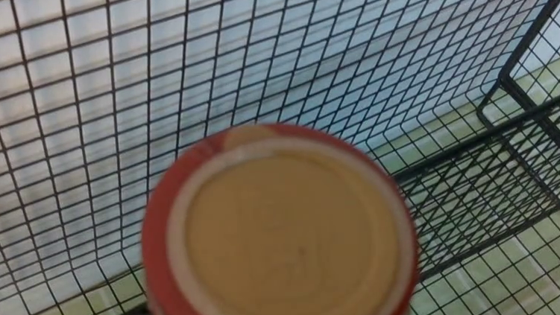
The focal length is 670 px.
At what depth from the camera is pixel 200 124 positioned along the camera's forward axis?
0.964 ft

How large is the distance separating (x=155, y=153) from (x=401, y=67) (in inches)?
5.62

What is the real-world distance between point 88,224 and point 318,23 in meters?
0.138

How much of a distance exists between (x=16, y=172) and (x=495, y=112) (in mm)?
335

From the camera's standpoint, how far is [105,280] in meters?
0.359

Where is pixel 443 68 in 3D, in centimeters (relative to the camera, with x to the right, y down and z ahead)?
(9.2, -5.0, 39.3)

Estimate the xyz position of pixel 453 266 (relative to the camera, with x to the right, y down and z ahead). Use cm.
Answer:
(10.5, 6.6, 41.2)

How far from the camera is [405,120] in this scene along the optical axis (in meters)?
0.427

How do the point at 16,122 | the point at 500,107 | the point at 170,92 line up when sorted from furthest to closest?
1. the point at 500,107
2. the point at 170,92
3. the point at 16,122

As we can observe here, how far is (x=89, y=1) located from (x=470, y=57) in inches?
10.24

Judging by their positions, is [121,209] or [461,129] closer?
[121,209]

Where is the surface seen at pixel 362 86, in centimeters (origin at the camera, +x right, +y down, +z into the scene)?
(4.2, -3.6, 35.1)

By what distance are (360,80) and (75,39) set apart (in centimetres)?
16.8

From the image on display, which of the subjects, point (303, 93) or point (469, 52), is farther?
point (469, 52)

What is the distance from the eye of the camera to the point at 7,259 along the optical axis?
0.294 metres

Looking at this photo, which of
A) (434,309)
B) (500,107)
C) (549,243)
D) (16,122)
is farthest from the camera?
(500,107)

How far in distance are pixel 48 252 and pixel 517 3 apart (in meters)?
0.276

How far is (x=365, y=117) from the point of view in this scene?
38.7 centimetres

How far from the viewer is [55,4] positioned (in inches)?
7.79

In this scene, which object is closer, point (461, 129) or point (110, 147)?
point (110, 147)

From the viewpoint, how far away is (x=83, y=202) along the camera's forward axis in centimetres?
29.2

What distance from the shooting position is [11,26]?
0.194 metres

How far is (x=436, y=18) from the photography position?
33.8cm
